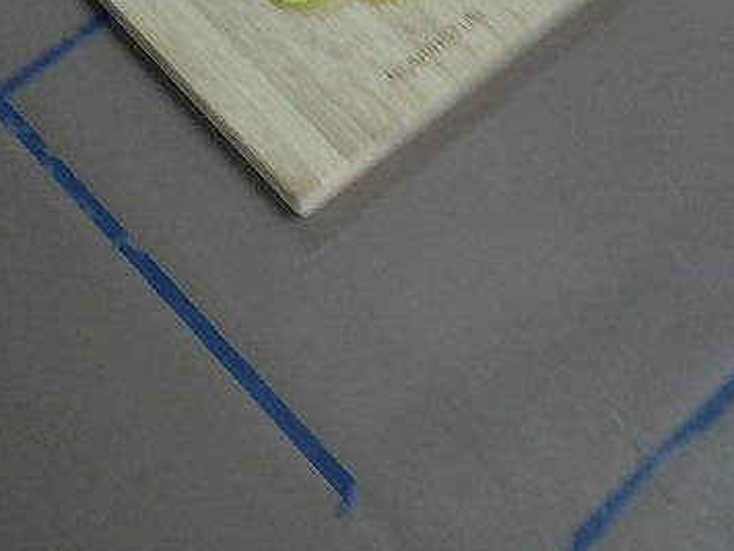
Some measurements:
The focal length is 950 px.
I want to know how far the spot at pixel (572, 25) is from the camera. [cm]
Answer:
The camera is 55.7 centimeters from the spot at pixel (572, 25).
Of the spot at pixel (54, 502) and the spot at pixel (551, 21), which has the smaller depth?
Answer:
It looks like the spot at pixel (54, 502) is nearer.
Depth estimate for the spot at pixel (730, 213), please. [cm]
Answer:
It's roughly 50.3 centimeters from the lens.
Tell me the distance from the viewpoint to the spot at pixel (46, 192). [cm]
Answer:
The spot at pixel (46, 192) sits about 52.5 centimeters away.
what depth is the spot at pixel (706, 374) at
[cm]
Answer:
Estimated at 46.7 centimeters.
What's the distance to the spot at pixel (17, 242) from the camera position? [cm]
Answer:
Around 51.3 centimeters.
